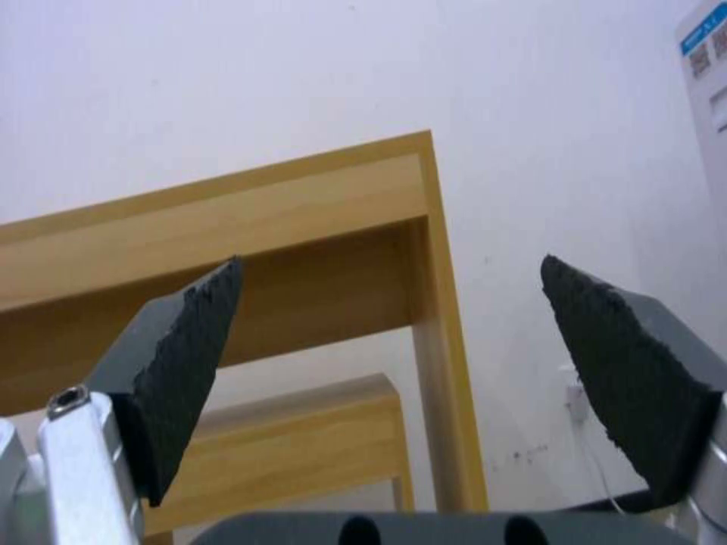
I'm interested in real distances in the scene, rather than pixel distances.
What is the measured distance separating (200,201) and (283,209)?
0.130 metres

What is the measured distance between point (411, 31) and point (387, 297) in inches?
32.11

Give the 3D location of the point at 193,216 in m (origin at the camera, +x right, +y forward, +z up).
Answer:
(-0.266, 0.566, 0.064)

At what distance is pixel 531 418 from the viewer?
47.76 inches

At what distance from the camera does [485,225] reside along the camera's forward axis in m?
1.247

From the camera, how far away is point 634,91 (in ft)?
4.156

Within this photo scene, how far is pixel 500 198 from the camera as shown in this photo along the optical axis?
1.251 meters

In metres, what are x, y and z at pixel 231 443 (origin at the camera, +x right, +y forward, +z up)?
(-0.213, 0.581, -0.205)

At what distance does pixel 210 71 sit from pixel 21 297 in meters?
0.891

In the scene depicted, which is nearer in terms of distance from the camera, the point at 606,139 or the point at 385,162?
the point at 385,162

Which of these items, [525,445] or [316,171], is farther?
[525,445]

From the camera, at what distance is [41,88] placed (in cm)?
124.4

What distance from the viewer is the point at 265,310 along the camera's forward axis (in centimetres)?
82.6

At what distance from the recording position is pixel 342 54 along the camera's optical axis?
1.262 meters

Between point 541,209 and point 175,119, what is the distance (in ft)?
4.165

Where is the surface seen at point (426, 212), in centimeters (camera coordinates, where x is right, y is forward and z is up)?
(9.6, 56.9, 7.0)

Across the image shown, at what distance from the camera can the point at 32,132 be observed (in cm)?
124.3

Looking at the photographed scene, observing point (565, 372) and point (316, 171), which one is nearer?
point (316, 171)

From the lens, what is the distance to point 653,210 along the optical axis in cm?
122.2

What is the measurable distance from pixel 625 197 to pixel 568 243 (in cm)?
22.6

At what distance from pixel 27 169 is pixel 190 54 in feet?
2.064
